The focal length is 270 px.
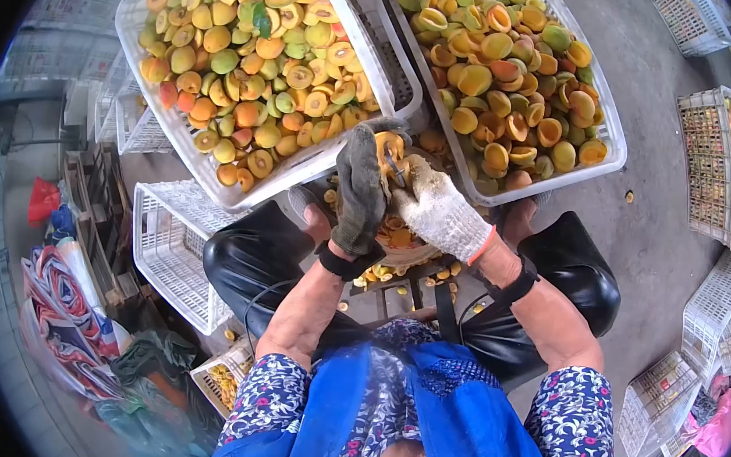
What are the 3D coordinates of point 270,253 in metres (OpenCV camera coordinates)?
(-0.166, 0.044, 0.452)

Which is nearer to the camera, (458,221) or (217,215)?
(458,221)

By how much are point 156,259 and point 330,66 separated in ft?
3.571

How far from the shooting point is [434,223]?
0.885 ft

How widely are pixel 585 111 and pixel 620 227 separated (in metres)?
0.488

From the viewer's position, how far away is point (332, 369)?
0.845ft

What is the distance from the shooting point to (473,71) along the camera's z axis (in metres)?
0.358

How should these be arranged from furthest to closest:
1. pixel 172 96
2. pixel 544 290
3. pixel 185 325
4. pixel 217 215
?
pixel 185 325
pixel 217 215
pixel 172 96
pixel 544 290

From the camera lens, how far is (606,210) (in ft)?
1.852

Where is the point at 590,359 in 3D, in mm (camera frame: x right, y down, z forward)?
(256, 153, 200)

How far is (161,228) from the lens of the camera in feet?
3.050

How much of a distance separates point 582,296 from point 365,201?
31.7cm

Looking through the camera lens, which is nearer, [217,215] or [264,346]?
[264,346]

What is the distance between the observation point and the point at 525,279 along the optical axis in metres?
0.253

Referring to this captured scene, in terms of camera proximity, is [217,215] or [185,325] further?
[185,325]

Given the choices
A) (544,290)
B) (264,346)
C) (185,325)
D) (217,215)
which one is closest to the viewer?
(544,290)

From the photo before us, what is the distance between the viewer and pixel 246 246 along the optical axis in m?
0.428

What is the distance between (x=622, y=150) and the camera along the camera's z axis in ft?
1.038

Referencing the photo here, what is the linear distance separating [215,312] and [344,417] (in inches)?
26.80

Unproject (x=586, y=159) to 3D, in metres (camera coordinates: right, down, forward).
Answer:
(0.448, -0.141, 0.399)

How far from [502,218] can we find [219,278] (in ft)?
2.199

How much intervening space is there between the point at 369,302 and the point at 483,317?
42.8 cm

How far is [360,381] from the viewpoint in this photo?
0.241 metres
